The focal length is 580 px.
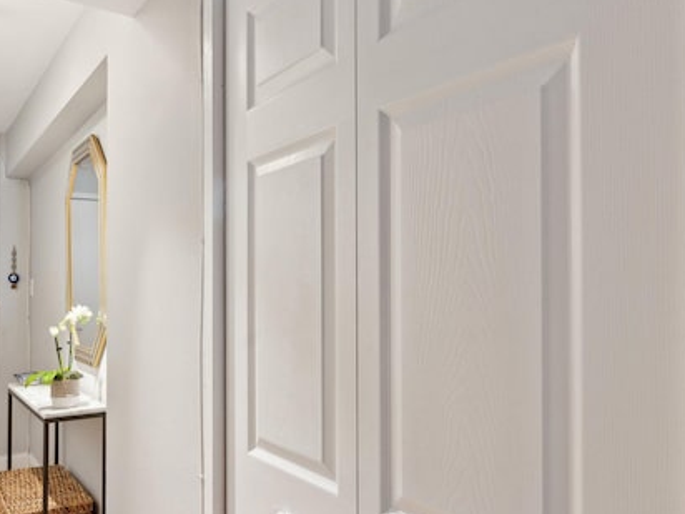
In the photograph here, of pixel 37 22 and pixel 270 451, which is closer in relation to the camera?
pixel 270 451

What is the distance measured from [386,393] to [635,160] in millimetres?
460

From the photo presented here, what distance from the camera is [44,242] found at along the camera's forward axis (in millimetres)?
3710

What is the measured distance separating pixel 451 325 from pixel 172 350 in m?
0.95

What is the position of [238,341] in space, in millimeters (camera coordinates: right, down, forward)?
(-230, 187, 1250)

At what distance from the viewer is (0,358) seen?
3935 millimetres

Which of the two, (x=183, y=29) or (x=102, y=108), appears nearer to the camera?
(x=183, y=29)

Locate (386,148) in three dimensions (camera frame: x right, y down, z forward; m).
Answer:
(0.06, -0.16, 0.90)

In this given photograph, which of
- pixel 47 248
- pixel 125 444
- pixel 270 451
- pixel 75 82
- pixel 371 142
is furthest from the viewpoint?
pixel 47 248

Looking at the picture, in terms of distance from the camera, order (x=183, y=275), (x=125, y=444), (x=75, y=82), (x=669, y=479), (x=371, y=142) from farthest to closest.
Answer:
(x=75, y=82) → (x=125, y=444) → (x=183, y=275) → (x=371, y=142) → (x=669, y=479)

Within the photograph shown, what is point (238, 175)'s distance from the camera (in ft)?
4.18

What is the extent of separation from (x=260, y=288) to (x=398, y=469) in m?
0.49

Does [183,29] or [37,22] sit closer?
[183,29]

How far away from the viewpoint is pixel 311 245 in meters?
1.05

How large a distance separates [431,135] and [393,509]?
55 cm

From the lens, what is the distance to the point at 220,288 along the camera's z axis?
1.30 m

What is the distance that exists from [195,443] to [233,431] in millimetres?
166

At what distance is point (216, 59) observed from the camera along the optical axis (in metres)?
1.35

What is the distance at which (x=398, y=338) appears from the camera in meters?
0.87

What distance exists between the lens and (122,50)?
1946mm

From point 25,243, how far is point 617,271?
4.35 meters

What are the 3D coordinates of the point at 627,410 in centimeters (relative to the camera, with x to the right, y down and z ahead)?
(28, 15, 60)

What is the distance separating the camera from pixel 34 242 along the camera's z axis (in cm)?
397
